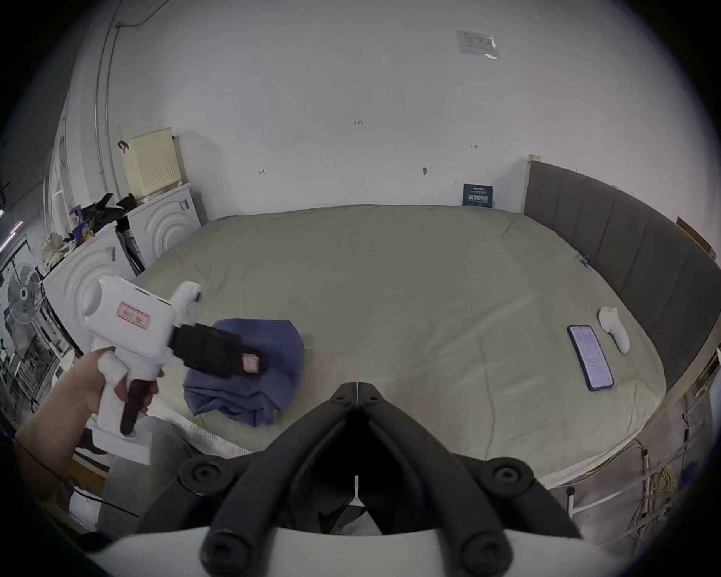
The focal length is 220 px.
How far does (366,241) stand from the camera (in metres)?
0.715

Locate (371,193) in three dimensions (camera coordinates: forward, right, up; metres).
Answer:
(1.154, 0.063, 0.535)

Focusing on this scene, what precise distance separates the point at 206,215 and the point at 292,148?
93.4 centimetres

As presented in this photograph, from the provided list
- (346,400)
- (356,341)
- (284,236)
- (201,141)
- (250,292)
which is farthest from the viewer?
(201,141)

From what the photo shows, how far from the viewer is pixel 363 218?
3.048 feet

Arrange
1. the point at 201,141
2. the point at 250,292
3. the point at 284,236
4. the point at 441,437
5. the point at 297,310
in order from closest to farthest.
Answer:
the point at 441,437
the point at 297,310
the point at 250,292
the point at 284,236
the point at 201,141

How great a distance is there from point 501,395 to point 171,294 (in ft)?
3.035

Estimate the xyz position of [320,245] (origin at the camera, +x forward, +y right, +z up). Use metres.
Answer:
(0.719, -0.133, 0.143)

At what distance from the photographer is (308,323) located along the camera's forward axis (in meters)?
0.426

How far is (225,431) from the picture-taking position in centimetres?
24.6

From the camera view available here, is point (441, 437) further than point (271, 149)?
No

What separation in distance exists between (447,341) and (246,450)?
0.368 metres

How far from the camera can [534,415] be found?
22.4 cm

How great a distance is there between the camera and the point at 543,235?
64.7 centimetres

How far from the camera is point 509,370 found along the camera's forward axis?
0.296m

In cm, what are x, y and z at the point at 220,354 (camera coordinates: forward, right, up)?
(19.9, -15.2, -7.2)

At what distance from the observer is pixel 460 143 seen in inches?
35.25

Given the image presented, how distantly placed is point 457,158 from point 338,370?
45.53 inches

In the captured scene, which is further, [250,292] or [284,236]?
[284,236]

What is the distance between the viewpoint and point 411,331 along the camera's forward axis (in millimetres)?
392

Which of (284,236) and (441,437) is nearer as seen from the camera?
(441,437)

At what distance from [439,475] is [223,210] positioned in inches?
70.65

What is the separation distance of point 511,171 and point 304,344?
1.300 meters
